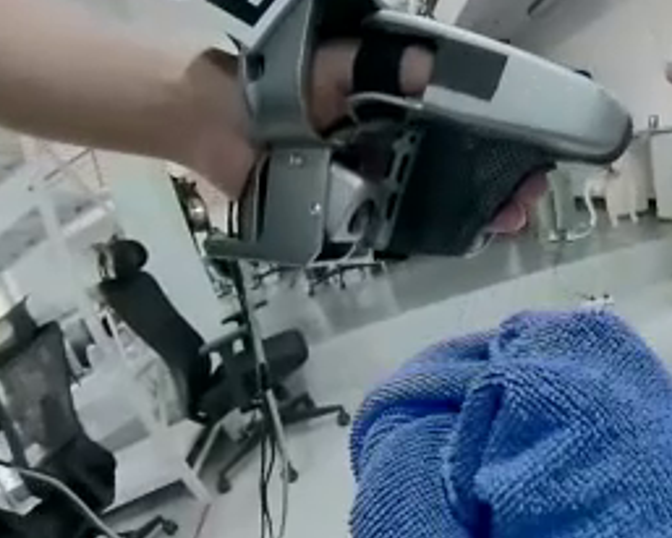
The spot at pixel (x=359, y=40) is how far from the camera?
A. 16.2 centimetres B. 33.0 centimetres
A
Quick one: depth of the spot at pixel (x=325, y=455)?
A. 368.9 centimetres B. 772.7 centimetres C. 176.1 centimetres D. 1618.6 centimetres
C
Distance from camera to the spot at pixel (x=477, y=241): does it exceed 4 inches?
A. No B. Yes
B
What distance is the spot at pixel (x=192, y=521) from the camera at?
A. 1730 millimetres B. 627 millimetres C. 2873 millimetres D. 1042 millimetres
A
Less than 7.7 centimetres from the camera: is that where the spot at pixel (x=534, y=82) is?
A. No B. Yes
A
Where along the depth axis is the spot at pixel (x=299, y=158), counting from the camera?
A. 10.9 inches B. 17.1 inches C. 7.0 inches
C
